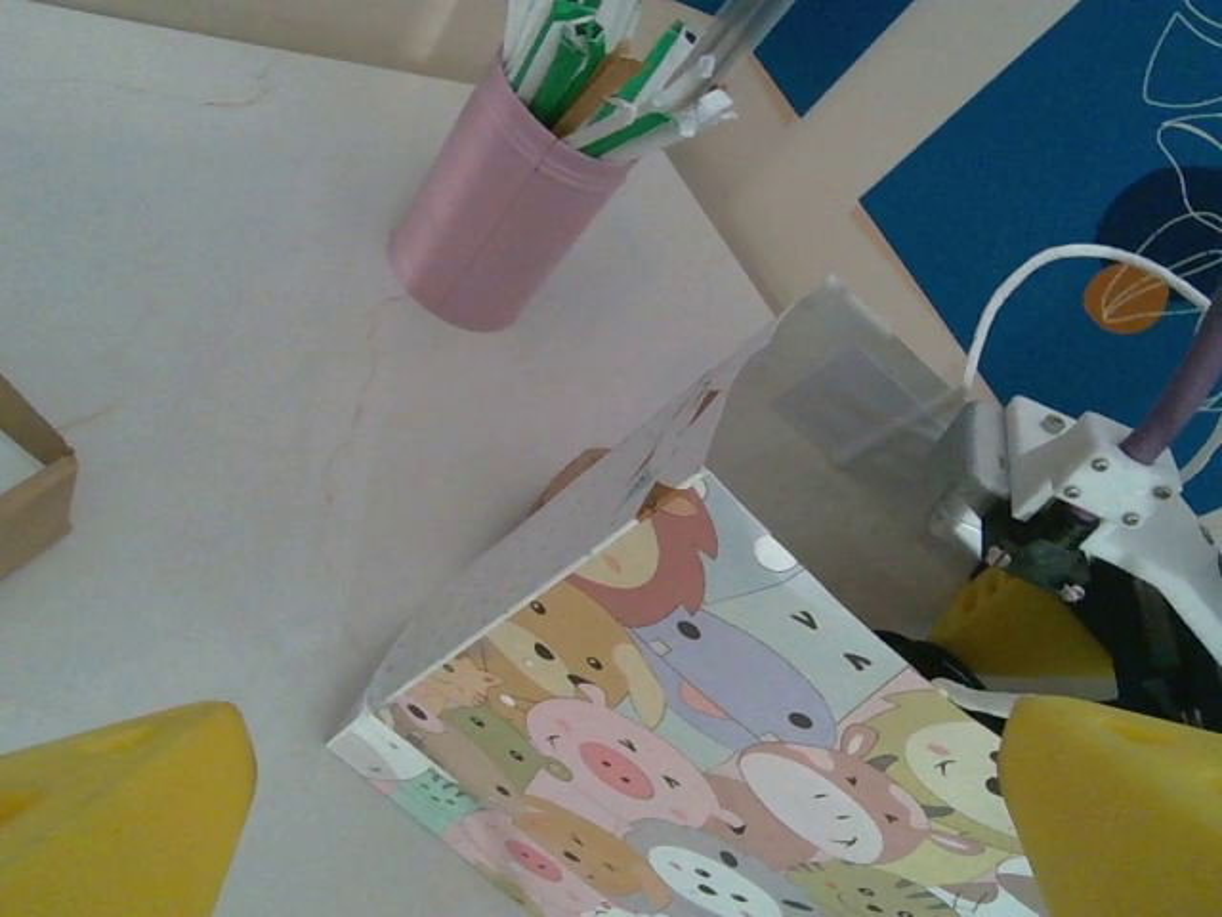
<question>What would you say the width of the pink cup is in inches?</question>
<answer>3.8 inches.</answer>
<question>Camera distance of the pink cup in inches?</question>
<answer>17.2 inches.</answer>
